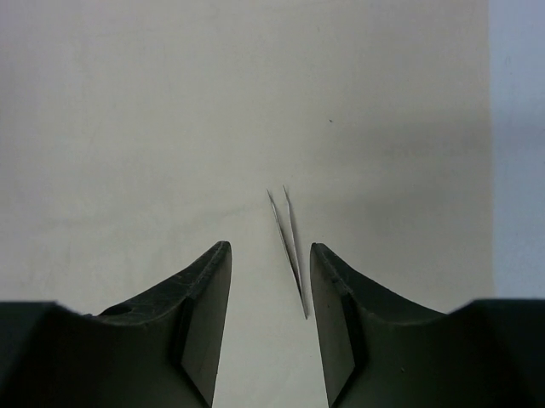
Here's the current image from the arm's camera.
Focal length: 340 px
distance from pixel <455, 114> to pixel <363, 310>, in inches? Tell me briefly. About 8.6 inches apart.
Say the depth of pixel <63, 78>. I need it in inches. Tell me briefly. About 11.1 inches.
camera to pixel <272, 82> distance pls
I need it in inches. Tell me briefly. Pixel <272, 82> sits about 10.1 inches away.
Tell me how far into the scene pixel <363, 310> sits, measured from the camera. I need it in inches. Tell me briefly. Maybe 2.8 inches.
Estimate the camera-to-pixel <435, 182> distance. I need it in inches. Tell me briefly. Looks like 9.8 inches.
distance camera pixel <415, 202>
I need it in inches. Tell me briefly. The camera is 10.0 inches from pixel <415, 202>.
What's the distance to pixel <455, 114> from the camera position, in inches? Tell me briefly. Estimated at 9.4 inches.
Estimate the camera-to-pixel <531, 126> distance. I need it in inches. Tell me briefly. Maybe 9.1 inches.
